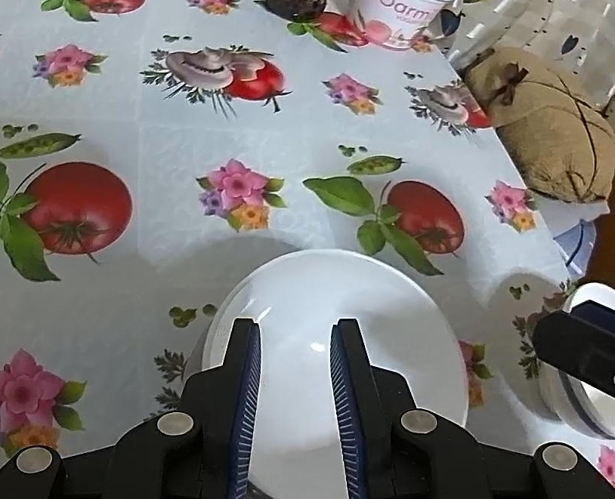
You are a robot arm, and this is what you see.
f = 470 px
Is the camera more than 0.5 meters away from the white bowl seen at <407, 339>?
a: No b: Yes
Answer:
a
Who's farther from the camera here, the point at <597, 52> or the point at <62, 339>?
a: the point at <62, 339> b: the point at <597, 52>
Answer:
b
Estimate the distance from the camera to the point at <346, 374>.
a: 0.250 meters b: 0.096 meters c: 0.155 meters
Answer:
b
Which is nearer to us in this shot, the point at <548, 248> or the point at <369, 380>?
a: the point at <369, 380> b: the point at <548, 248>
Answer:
a
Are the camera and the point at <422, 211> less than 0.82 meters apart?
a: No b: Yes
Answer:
b
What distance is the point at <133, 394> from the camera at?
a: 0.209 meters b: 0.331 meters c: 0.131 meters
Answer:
a
